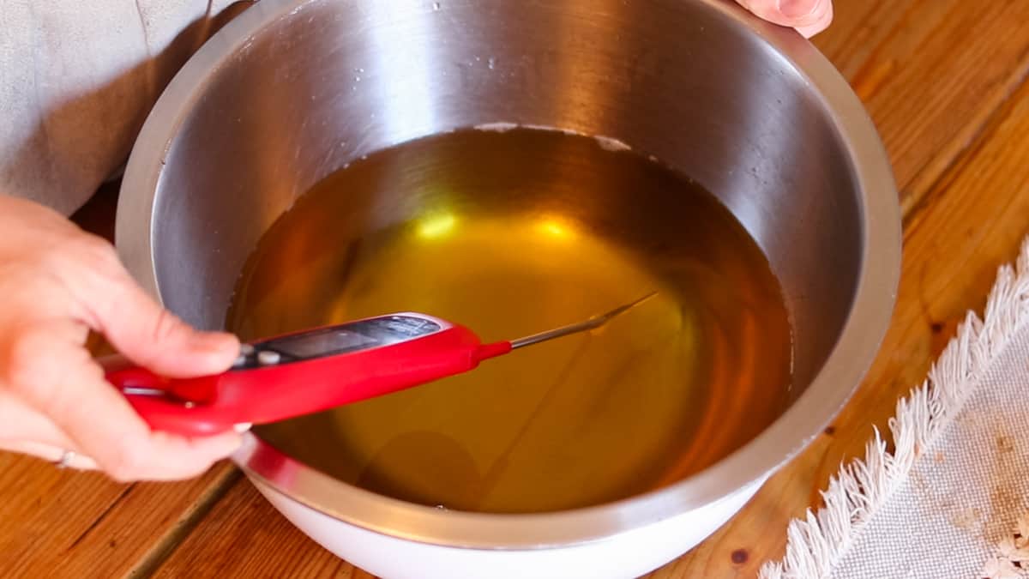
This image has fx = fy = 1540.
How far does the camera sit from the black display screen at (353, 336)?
approximately 56.6 cm
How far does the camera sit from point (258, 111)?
approximately 72.0 cm
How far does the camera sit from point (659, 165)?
approximately 81.8 cm
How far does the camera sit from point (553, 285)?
approximately 78.1 cm
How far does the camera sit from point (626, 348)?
approximately 74.9 cm
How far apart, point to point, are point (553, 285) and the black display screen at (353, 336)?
approximately 22.9 cm
